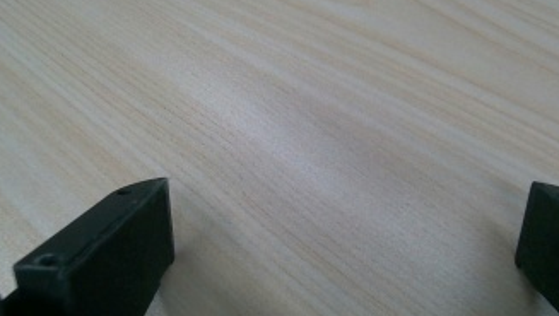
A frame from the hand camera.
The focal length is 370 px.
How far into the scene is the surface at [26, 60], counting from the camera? 14 cm
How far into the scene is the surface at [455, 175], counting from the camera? 11 cm
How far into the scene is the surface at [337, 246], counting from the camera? 10 cm
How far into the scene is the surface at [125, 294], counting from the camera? 7 cm
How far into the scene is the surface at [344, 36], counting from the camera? 14 cm
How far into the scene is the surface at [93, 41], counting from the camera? 14 cm
